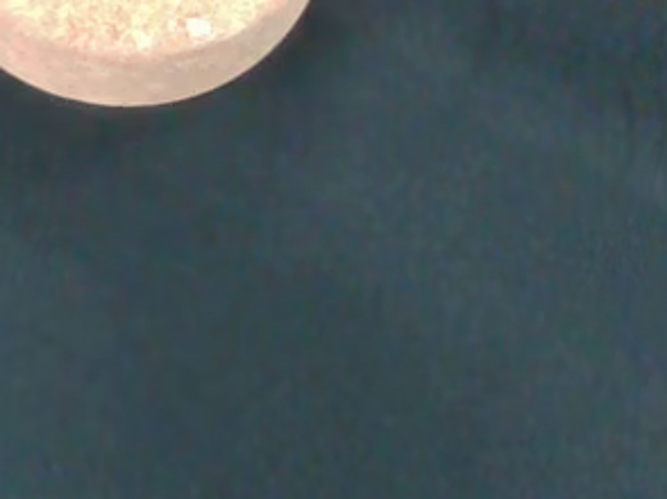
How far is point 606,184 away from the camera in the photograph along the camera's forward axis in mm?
270

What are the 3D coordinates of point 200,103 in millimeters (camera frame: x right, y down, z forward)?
(-25, -28, 259)

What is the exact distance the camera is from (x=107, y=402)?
0.243 meters

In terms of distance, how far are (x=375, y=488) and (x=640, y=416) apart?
52 millimetres

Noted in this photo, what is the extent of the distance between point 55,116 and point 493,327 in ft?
0.295

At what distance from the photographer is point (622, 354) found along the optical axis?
0.263 meters

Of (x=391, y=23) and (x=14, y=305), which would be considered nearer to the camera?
(x=14, y=305)

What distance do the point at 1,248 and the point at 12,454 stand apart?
3.7cm

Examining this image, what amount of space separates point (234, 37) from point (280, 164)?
1.21 inches

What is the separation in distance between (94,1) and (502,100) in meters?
0.083

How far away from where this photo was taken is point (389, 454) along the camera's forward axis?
25.1 cm

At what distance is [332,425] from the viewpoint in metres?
0.250

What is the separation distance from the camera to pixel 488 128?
26.8 cm

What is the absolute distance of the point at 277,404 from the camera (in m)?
0.249

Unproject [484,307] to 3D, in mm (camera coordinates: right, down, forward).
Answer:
(28, 11, 260)

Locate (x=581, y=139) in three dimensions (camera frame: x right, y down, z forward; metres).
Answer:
(0.047, -0.021, 0.271)

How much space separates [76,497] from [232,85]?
0.082 meters

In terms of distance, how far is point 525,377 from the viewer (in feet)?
0.849

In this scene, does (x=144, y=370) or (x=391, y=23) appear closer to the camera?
(x=144, y=370)

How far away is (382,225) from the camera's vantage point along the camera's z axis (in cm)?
26.0

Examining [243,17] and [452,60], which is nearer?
[243,17]
